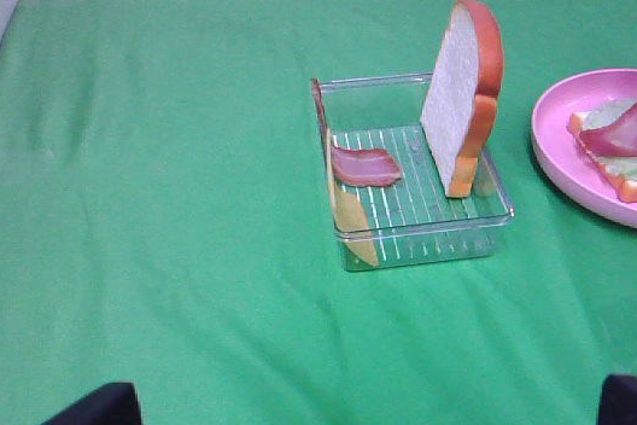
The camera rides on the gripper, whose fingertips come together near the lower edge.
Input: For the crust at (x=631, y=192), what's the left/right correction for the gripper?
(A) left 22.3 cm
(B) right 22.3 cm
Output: B
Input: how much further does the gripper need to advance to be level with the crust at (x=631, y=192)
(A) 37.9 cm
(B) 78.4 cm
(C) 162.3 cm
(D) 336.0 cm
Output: A
